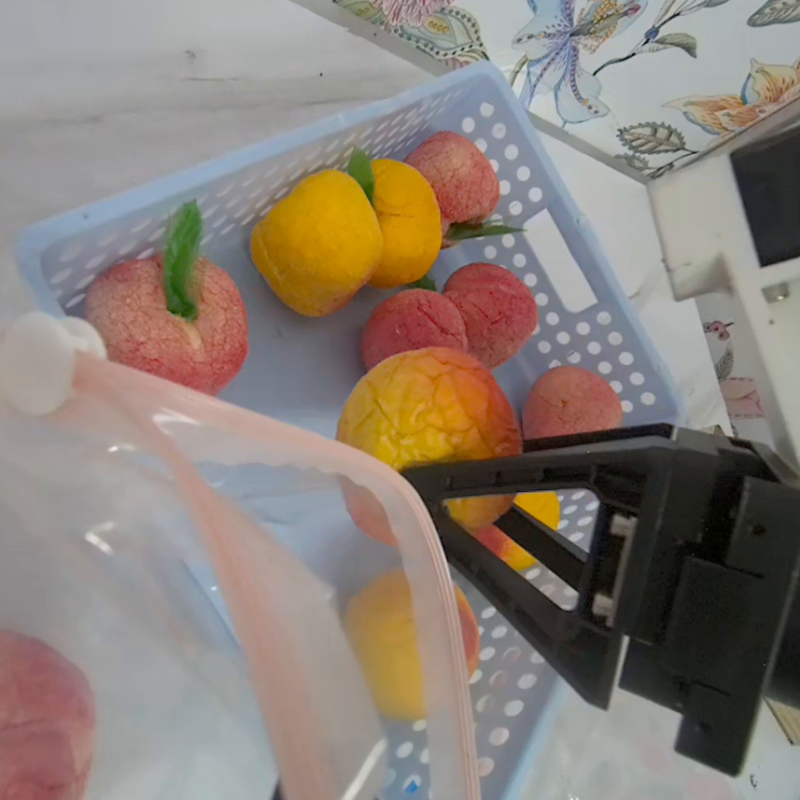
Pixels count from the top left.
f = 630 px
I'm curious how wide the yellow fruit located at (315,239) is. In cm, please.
5.9 cm.
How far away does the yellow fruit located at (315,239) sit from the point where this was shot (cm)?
28.8 cm.
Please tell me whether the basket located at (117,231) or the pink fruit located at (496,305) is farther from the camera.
The pink fruit.
